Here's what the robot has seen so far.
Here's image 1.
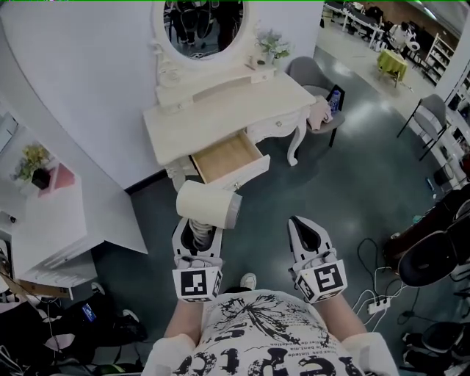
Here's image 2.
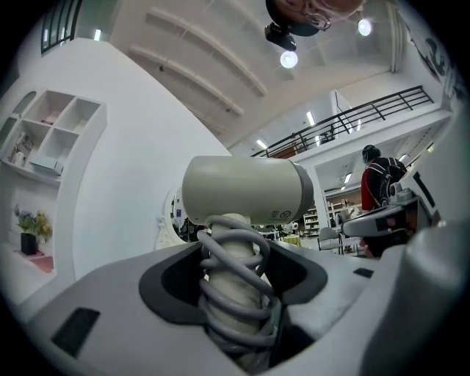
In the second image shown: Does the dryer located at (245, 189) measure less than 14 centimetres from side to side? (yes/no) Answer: Yes
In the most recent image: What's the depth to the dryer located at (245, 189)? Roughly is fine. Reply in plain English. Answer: The camera is 10 centimetres from the dryer located at (245, 189).
